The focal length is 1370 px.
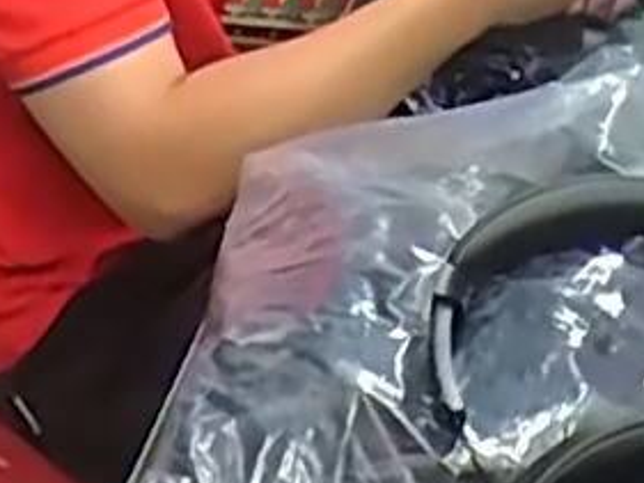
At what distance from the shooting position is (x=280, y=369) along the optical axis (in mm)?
539

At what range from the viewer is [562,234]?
1.866ft

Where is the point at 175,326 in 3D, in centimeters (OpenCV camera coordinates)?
(-10.9, 6.3, 104.2)

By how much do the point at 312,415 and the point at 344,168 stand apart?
19.0 cm

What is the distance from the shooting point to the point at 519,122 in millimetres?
660

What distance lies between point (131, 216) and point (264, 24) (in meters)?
1.26

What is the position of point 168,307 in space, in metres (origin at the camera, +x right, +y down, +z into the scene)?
(-0.114, 0.049, 1.040)

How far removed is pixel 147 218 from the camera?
0.86 metres

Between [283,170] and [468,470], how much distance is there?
25.4 cm

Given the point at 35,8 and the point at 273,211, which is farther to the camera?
the point at 35,8

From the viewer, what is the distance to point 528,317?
0.55 metres

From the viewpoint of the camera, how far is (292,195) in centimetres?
68.7

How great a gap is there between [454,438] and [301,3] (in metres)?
1.64

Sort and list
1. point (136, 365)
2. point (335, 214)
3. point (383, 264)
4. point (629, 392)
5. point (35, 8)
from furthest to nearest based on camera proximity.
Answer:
point (136, 365)
point (35, 8)
point (335, 214)
point (383, 264)
point (629, 392)

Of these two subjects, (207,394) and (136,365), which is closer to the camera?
(207,394)

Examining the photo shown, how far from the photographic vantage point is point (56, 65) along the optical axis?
0.83 meters

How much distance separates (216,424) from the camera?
1.721 feet

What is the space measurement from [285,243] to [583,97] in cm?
16.5

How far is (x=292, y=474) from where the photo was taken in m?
0.51

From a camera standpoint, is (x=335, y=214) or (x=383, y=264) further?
(x=335, y=214)

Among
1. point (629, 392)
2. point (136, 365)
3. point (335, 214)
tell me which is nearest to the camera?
point (629, 392)

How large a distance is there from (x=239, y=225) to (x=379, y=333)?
0.19 metres

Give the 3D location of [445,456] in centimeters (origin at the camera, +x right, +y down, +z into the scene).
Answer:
(4.6, 8.0, 51.5)
